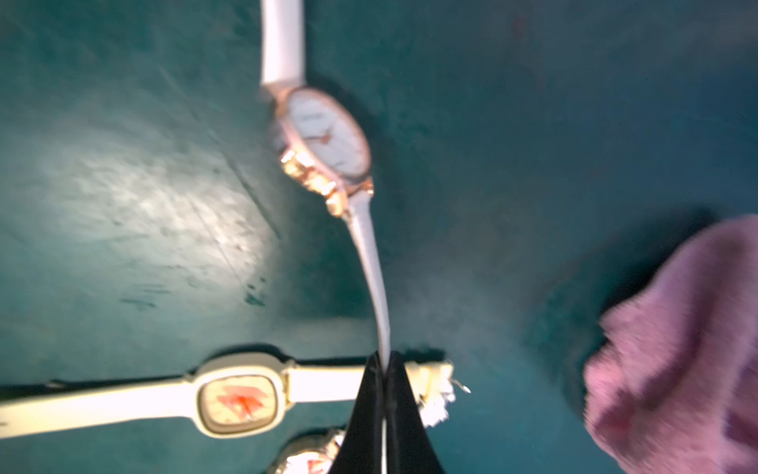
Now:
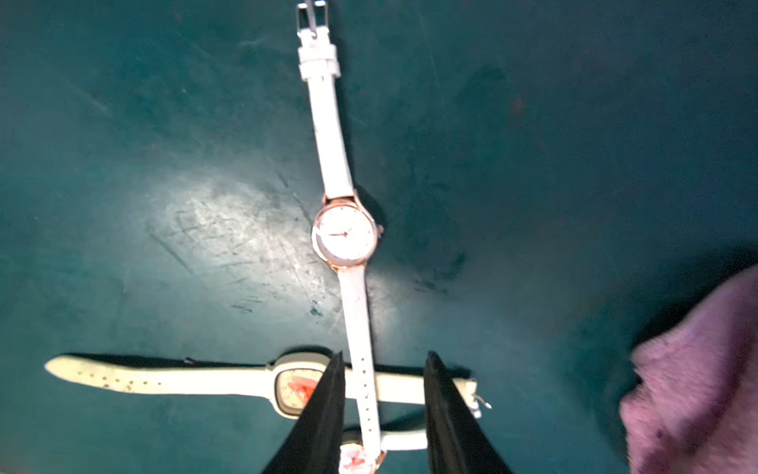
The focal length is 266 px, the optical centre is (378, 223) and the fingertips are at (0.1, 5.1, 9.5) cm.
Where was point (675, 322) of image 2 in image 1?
[644, 284]
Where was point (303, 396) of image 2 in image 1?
[239, 409]
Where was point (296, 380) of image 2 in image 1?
[229, 390]
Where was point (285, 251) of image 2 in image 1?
[201, 218]
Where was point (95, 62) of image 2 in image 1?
out of view
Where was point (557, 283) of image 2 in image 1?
[539, 248]
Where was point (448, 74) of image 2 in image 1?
out of view
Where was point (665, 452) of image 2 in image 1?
[622, 409]
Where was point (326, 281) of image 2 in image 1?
[266, 258]
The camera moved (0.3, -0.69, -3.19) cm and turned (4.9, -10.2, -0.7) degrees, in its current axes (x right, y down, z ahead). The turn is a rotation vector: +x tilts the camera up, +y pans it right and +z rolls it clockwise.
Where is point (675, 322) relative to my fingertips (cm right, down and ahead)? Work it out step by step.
Same point in image 1: (644, 284)
Lens distortion: small
With the camera's turn undone = (644, 284) rotated by (-4.9, 10.2, 0.7) degrees = (770, 331)
Shift in x = 770 - 675 = 95 px
Pixels from centre = 770 - 378 = 392 px
Depth = (focal length · move right - pixels from centre · move ahead) / shift = (266 · 0.3 - 392 · (-3.19)) / 95 = (79.8 - (-1250.48)) / 95 = 1330.28 / 95 = 14.0 cm
Right of the camera ≈ 15.7 cm
Down from the camera ≈ 4.9 cm
From the fingertips = (right, down, depth) - fingertips = (15.7, 4.9, 14.0) - (0.1, 5.1, 9.5) = (15.6, -0.2, 4.5) cm
Between the fingers? no
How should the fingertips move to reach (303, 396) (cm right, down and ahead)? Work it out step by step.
Same point in image 1: (239, 409)
Lens distortion: small
With the camera's turn undone = (239, 409) rotated by (-4.9, 10.2, 0.7) degrees = (286, 428)
Shift in y = 428 - 396 = 32 px
Pixels from centre = 428 - 223 = 205 px
Depth = (focal length · move down - pixels from centre · move ahead) / shift = (266 · (-0.69) - 205 · (-3.19)) / 32 = (-183.54 - (-653.95)) / 32 = 470.41 / 32 = 14.7 cm
Right of the camera ≈ -4.2 cm
Down from the camera ≈ 9.0 cm
From the fingertips = (right, down, depth) - fingertips = (-4.2, 9.0, 14.7) - (0.1, 5.1, 9.5) = (-4.3, 3.9, 5.2) cm
Between the fingers? no
